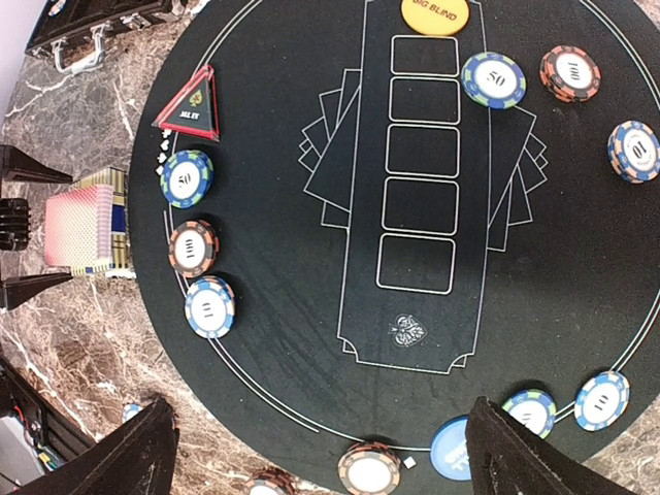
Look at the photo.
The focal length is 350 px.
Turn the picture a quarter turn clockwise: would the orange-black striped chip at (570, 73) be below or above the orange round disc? below
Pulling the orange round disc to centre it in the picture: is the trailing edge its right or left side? right
